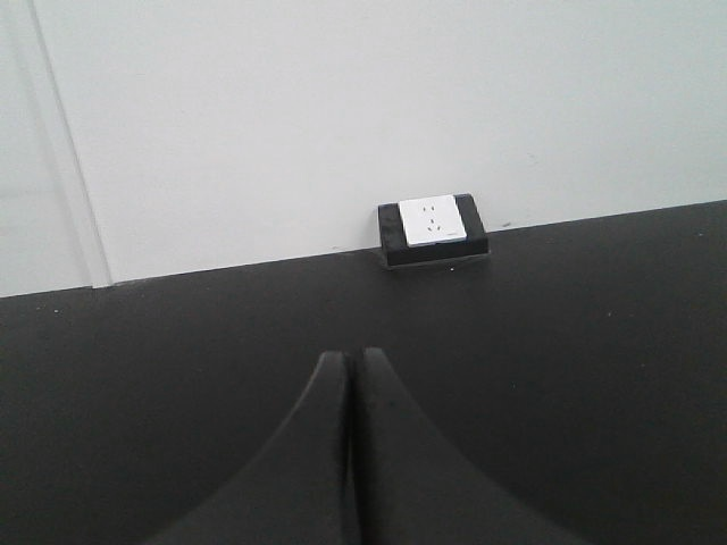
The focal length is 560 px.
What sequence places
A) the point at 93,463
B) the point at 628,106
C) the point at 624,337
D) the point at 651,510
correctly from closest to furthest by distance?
the point at 651,510 → the point at 93,463 → the point at 624,337 → the point at 628,106

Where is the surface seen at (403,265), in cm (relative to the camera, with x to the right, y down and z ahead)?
(7.7, 2.6, 80.1)

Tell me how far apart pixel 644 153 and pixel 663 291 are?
0.32m

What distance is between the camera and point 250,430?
487 mm

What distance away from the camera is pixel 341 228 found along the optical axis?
87.3 centimetres

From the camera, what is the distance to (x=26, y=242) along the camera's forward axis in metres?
0.84

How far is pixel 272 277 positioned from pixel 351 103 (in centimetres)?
27.7

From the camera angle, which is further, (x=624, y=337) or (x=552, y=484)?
(x=624, y=337)

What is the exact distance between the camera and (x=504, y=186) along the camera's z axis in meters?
0.87

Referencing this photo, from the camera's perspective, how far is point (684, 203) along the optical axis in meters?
0.90

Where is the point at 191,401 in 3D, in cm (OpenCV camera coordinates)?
(-15.2, 14.9, 54.1)

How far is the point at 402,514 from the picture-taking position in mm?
79

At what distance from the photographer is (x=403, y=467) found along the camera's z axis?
0.08 meters

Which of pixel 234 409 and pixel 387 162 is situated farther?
pixel 387 162

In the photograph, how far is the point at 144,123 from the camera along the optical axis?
2.621 feet

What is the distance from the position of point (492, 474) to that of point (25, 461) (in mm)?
387

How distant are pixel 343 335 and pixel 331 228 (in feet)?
0.91

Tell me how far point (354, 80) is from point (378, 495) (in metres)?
0.77

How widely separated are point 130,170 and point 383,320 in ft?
1.45

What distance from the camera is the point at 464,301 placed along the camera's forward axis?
2.195ft

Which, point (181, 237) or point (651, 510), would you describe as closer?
point (651, 510)

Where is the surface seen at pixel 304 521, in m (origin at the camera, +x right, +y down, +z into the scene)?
(-0.006, 0.037, 0.076)

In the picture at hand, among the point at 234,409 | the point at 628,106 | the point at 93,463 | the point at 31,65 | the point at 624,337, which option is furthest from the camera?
the point at 628,106
